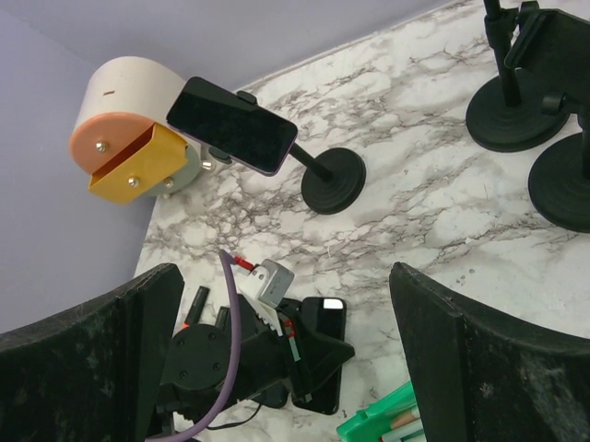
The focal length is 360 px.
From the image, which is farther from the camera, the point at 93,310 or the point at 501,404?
the point at 93,310

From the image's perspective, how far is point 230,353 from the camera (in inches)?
12.09

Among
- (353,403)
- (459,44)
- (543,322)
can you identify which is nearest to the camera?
(543,322)

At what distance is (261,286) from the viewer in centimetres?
36.1

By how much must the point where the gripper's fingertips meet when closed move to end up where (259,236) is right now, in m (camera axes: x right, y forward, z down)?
(-0.062, 0.491, 0.003)

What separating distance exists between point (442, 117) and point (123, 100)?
540 millimetres

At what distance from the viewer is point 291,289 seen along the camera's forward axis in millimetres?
557

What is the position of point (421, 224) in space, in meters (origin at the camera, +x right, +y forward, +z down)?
(0.161, 0.469, 0.001)

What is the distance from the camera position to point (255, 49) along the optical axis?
0.74m

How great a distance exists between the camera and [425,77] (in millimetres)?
546

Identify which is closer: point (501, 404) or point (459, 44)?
point (501, 404)

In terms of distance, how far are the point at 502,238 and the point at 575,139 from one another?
0.13 metres

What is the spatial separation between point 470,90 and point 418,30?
168 millimetres

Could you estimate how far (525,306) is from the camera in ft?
1.22

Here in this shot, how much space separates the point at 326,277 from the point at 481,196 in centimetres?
23.1

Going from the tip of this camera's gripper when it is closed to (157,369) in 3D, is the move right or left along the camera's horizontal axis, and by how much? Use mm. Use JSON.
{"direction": "left", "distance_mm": 42}

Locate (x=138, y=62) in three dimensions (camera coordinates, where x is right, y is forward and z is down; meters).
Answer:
(-0.313, 0.705, -0.319)

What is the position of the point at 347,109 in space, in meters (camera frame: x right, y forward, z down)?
(0.085, 0.622, -0.198)

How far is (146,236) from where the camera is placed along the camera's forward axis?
87.7 cm

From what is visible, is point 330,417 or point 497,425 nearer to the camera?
point 497,425

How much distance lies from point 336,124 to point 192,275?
39.9 centimetres

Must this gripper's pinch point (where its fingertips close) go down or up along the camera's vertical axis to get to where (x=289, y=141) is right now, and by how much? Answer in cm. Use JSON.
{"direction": "up", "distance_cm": 11.5}

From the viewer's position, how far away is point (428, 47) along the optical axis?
564 mm

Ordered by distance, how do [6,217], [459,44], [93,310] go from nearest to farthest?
[93,310] < [459,44] < [6,217]

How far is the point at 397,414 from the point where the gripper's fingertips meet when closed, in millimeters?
310

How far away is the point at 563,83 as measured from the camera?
0.23 meters

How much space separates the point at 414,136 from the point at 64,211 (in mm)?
738
